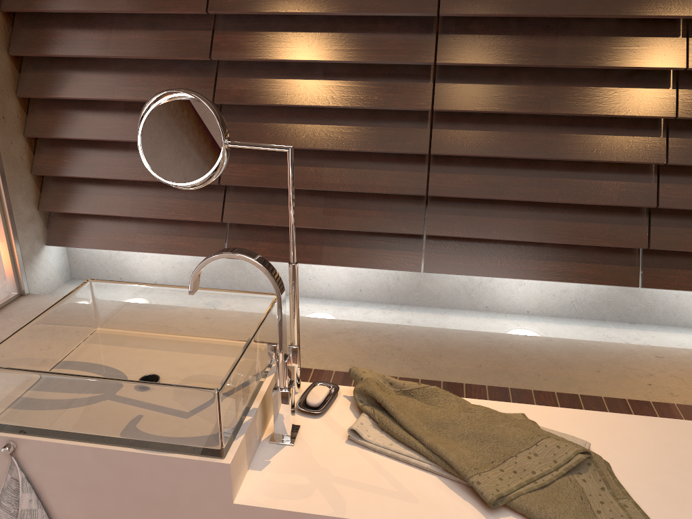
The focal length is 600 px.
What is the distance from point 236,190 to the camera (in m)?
2.93

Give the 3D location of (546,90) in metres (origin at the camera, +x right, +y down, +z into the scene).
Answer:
(0.84, -0.71, 2.51)

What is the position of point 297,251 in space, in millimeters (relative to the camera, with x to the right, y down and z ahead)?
(-241, -42, 2945)

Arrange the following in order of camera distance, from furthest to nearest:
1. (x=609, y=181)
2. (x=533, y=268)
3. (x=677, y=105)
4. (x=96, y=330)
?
(x=533, y=268)
(x=609, y=181)
(x=677, y=105)
(x=96, y=330)

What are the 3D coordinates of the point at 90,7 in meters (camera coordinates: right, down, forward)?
(-1.13, -1.11, 2.64)

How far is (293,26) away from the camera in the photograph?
8.55 ft

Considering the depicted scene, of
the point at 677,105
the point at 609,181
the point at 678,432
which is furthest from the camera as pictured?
the point at 609,181

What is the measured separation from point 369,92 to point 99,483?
2.04 meters

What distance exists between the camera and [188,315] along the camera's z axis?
1227 mm

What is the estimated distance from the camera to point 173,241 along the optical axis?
9.97 ft

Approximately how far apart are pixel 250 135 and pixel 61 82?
0.94 m

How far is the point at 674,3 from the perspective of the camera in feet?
7.55

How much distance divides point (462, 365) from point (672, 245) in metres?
1.09

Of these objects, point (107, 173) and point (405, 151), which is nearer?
point (405, 151)

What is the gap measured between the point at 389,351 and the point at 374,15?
4.61 ft

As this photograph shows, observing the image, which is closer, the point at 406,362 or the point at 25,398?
the point at 25,398

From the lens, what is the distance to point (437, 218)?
278 cm

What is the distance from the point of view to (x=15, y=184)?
2.90 m

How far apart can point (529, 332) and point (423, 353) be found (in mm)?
640

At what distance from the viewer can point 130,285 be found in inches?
48.2

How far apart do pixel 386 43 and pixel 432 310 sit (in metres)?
1.32

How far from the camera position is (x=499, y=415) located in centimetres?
110

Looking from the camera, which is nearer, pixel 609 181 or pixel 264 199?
pixel 609 181
